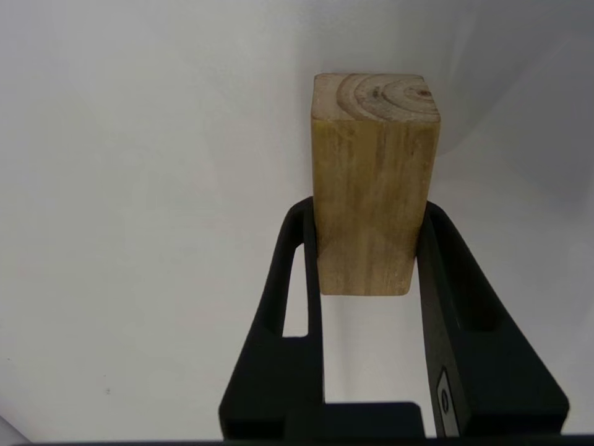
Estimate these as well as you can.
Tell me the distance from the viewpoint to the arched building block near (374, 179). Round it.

9 centimetres

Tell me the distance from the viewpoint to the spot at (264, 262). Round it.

17 centimetres

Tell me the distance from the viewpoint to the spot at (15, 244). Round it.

21 centimetres

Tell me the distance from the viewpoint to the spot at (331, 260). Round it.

11 centimetres

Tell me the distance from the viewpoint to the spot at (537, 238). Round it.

13 centimetres

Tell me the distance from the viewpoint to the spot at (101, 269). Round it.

21 centimetres

